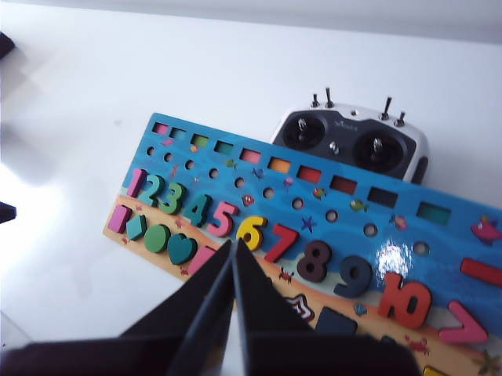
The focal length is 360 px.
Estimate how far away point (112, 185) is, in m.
0.541
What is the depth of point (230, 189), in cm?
41.0
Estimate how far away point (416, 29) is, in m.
0.538
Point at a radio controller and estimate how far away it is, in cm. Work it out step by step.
Pixel: (350, 142)
Edges: (295, 110), (427, 147)
Size in the image = √((427 − 295)² + (147 − 110)²) = 137 px
True size ≈ 15.4 cm
Distance = focal length × true size / size in the image = 360 × 15.4 / 137 = 40.5 cm
